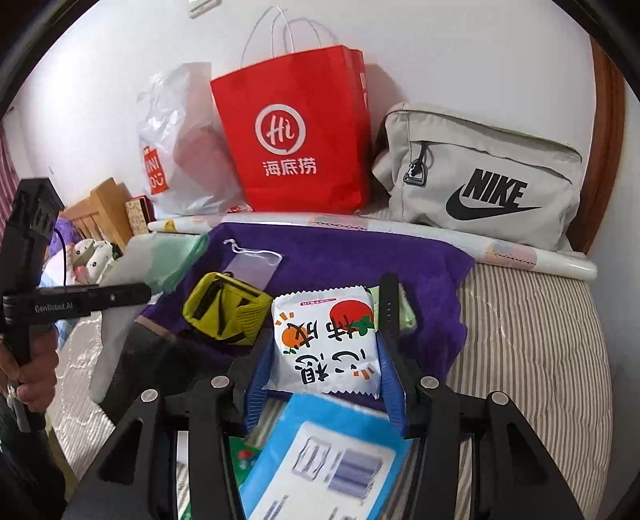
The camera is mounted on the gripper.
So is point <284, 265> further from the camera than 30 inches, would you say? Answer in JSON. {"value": false}
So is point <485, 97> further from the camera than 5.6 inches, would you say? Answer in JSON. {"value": true}
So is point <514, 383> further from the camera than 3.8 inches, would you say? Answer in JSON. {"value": true}
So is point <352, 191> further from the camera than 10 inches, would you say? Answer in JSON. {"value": true}
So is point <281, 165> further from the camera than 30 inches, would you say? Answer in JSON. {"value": false}
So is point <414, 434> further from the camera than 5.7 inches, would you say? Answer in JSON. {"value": false}
